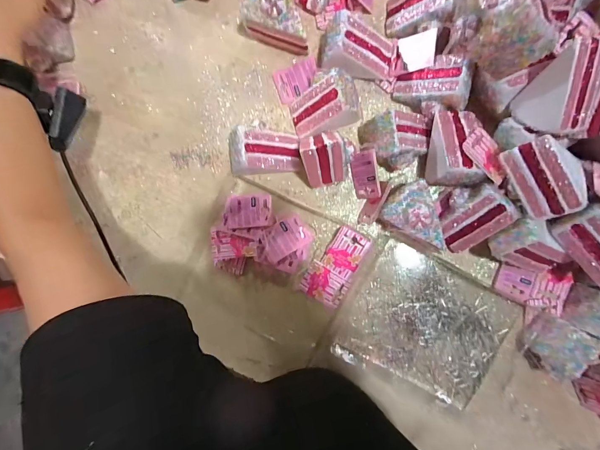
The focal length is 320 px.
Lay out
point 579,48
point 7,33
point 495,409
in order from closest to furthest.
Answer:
point 579,48, point 7,33, point 495,409

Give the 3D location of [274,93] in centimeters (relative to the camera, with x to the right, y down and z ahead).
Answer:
(-3.4, -17.7, 43.5)

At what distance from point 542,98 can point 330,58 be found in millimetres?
233

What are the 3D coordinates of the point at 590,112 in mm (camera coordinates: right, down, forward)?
(314, -121, 337)

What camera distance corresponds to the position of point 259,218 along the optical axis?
42.4 centimetres

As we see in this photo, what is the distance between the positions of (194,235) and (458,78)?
38.0 centimetres

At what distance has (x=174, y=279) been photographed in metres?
0.444

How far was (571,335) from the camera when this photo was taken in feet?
1.170

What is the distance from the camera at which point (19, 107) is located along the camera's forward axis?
0.320 m

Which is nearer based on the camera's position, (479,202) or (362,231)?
(479,202)

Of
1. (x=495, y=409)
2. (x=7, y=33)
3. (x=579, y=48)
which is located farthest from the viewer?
(x=495, y=409)

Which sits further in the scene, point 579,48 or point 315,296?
point 315,296

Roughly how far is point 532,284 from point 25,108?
0.607 meters

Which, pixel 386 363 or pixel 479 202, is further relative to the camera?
pixel 386 363

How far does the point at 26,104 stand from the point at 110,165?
12.9 centimetres

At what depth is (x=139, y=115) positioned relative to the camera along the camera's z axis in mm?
448

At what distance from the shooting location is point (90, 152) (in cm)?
45.1

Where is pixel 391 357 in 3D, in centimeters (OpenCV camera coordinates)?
(12.3, 17.8, 42.4)

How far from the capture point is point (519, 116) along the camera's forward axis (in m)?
0.357

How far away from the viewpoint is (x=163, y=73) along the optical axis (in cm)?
44.7

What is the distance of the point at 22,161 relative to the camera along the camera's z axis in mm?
302

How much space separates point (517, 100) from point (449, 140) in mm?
87

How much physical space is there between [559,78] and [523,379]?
365 millimetres
